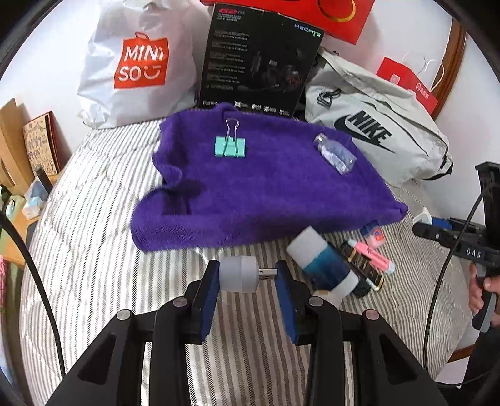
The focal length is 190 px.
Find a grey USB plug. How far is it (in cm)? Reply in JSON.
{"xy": [238, 274], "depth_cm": 10.5}
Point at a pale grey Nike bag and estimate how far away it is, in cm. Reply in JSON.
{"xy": [375, 124], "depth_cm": 29.1}
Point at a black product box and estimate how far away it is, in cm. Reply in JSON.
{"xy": [259, 62], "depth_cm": 27.3}
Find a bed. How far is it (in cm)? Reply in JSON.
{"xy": [93, 237], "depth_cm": 15.8}
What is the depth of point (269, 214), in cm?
17.3
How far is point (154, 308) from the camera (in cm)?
13.8
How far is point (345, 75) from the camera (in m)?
0.259
